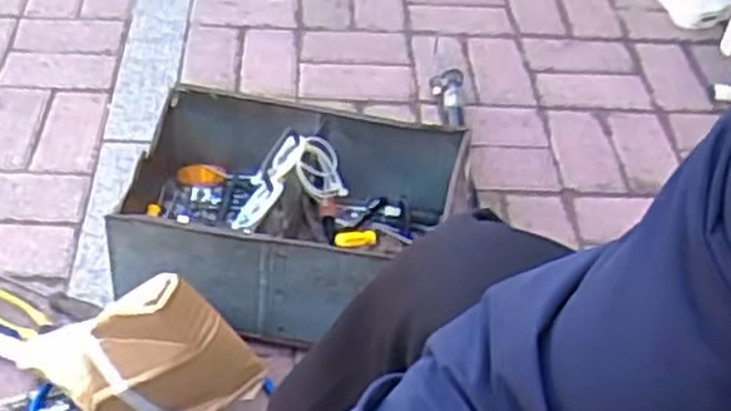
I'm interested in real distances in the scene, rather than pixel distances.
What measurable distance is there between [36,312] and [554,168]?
0.755 m

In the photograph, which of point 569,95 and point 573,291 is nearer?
point 573,291

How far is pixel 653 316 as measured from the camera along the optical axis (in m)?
0.351

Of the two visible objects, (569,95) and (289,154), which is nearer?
(289,154)

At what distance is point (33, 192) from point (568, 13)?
0.950m

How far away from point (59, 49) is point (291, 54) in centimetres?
39.9

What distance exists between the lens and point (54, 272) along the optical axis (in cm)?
109.1

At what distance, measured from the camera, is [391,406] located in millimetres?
475

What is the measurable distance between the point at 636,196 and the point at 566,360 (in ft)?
3.023

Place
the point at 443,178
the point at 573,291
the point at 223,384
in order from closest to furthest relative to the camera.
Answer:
the point at 573,291, the point at 223,384, the point at 443,178

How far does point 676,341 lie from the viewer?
338mm

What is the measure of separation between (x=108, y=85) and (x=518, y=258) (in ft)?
3.277

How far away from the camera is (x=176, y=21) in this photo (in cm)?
147.1

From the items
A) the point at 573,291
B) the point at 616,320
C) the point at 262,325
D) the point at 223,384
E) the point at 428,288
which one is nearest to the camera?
the point at 616,320

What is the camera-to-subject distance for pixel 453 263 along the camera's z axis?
1.747 feet

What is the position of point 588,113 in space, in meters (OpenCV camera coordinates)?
(0.344, -0.144, 1.370)

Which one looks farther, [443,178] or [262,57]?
[262,57]

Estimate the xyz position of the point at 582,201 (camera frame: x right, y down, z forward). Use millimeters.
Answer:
(306, -6, 1254)

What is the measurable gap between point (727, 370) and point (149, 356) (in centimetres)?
62.1

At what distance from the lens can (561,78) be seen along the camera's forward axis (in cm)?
142.1

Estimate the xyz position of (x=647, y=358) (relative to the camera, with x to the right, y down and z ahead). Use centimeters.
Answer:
(11.1, 6.1, 35.0)

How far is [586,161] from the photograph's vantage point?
1.300 meters

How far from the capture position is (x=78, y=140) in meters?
1.270
